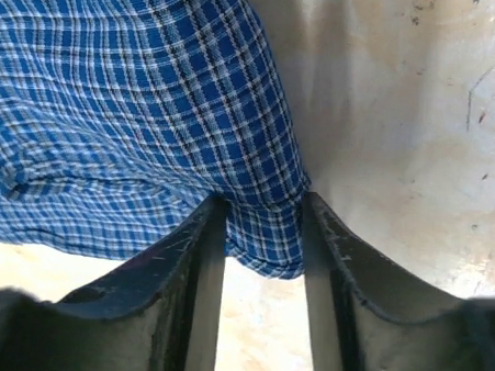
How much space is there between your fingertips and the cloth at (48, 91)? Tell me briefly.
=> approx 8 cm
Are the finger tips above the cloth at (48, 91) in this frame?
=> no
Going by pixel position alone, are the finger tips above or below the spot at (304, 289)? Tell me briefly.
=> In the picture, the finger tips are above the spot at (304, 289).
